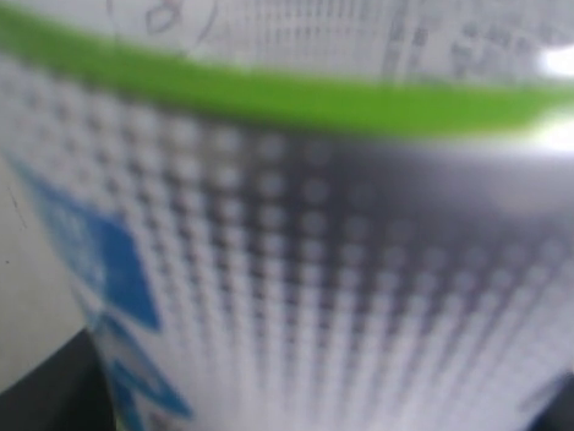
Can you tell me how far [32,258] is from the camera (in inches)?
7.18

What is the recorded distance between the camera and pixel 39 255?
7.25 inches

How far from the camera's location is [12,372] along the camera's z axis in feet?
0.527

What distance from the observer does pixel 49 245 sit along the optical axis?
0.188 metres

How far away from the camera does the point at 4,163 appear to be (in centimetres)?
20.0
